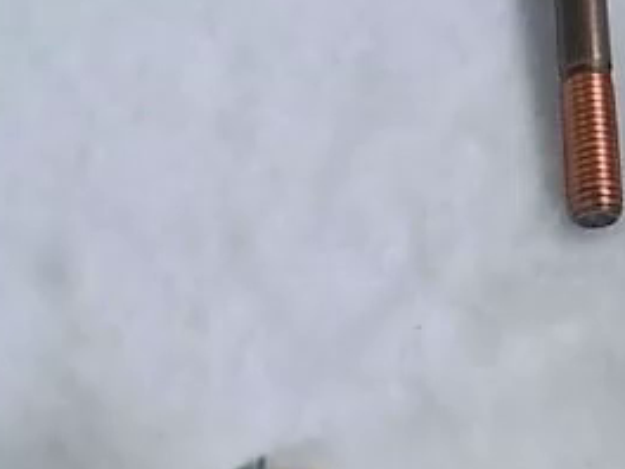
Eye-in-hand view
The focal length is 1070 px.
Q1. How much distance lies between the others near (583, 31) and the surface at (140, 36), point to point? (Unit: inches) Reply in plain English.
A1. It's about 3.0 inches.

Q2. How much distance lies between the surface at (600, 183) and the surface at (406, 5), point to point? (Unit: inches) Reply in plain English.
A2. It's about 1.9 inches.

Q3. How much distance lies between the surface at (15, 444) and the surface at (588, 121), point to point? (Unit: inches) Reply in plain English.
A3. It's about 4.2 inches.

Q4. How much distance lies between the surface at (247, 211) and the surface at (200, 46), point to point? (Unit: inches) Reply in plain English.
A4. It's about 1.3 inches.

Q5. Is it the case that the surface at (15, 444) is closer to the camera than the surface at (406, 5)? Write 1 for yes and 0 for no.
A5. 1

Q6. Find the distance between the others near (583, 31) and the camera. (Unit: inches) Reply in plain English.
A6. 7.3 inches.

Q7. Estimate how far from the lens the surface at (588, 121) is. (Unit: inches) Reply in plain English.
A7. Roughly 7.1 inches.

